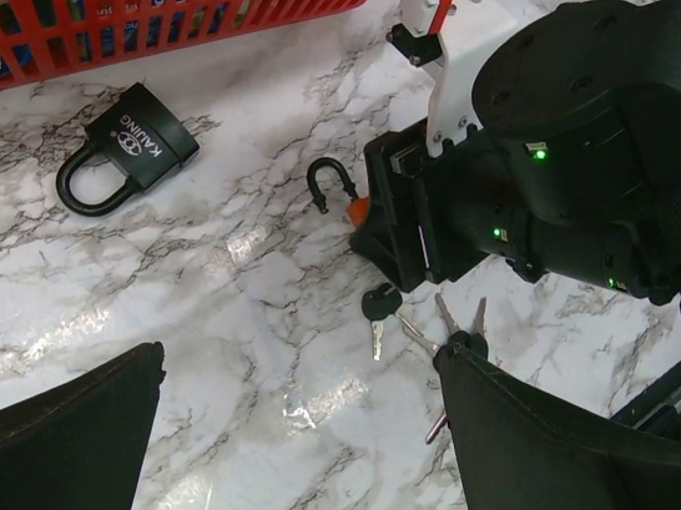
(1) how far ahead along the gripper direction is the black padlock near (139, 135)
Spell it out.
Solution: nineteen centimetres
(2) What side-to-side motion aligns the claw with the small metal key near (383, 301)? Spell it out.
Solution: right five centimetres
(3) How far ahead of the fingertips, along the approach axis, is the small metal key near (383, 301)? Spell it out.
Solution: fifteen centimetres
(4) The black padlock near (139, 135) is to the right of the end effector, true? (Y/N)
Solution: N
